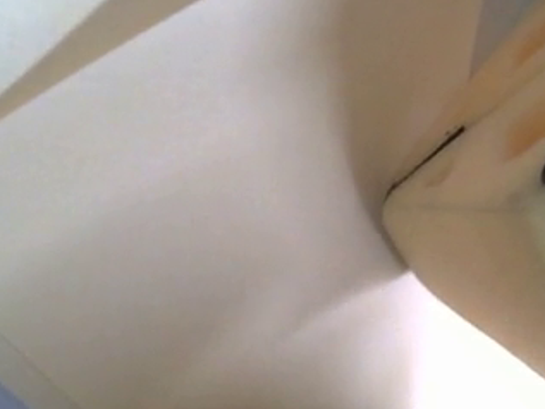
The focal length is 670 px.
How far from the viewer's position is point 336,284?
88 millimetres

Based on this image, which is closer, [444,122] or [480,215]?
[480,215]

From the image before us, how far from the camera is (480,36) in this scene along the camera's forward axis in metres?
0.093

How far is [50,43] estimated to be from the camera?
7.3 cm

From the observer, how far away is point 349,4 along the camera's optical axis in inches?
3.36

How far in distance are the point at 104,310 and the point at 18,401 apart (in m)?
0.013

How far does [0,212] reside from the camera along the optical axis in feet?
0.238

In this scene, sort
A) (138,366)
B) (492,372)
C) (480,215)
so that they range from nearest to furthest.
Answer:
1. (480,215)
2. (138,366)
3. (492,372)

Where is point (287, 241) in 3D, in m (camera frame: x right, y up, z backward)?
(0.002, -0.005, -0.085)

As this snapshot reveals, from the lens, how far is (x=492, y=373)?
0.099 metres

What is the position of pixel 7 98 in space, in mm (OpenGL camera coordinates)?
(-26, 11, -72)

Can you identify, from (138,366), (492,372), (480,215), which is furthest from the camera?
(492,372)

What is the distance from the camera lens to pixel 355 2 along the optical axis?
0.281ft

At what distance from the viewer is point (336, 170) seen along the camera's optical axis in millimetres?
86

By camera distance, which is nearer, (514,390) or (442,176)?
(442,176)

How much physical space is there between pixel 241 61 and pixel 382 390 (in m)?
0.048

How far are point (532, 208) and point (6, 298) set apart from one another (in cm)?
5.4

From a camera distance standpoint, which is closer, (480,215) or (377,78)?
(480,215)

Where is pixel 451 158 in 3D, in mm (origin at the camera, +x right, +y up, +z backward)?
(20, 5, -73)

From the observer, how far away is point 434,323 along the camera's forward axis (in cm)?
9.4

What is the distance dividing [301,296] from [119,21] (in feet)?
0.126

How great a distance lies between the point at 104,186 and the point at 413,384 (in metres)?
0.050

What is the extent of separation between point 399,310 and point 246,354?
0.023 metres
